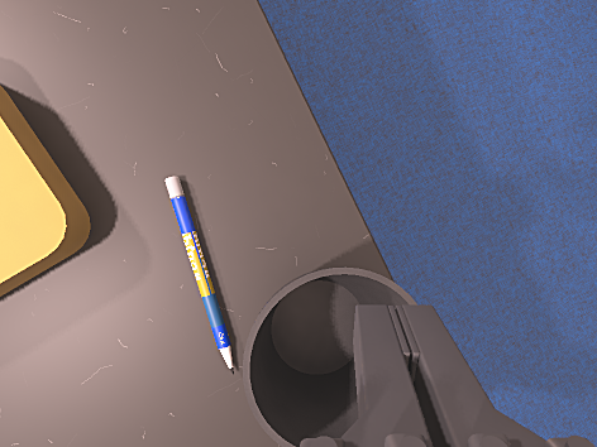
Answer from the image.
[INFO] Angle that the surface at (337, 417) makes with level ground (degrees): 81
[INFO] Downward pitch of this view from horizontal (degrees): 84
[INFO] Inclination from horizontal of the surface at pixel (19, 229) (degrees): 0
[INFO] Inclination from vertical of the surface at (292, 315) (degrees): 90
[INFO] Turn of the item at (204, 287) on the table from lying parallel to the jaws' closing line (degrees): 73
